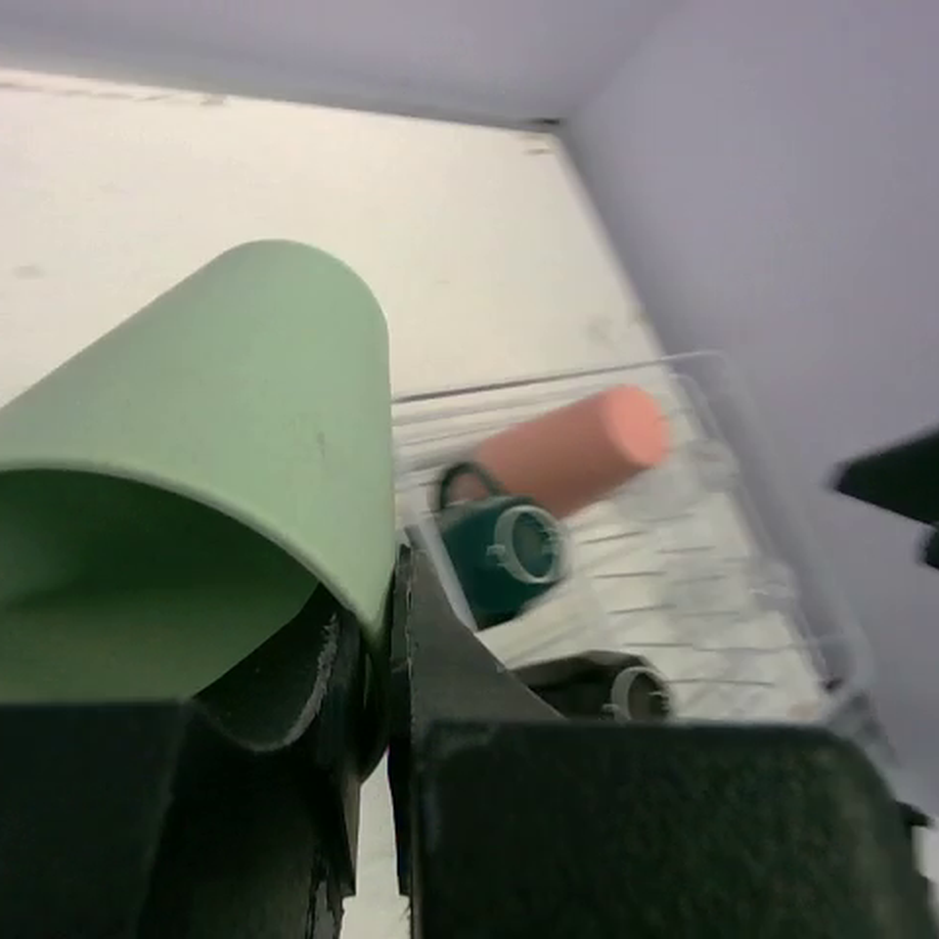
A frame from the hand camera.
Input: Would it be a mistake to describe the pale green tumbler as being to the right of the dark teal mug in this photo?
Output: Yes.
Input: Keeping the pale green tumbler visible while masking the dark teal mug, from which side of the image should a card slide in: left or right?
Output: Right.
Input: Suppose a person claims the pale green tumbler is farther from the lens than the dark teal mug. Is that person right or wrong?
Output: Wrong.
